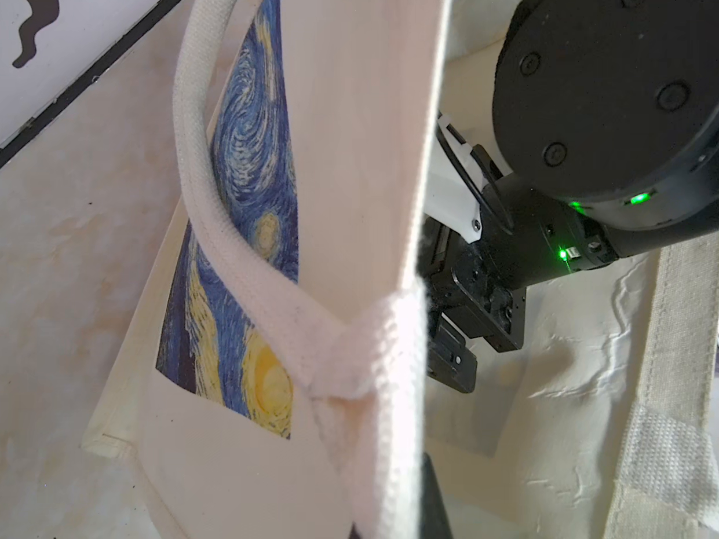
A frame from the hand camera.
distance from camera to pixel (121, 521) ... 0.324 m
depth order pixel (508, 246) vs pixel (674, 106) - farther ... pixel (508, 246)
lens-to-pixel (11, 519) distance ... 0.331 m
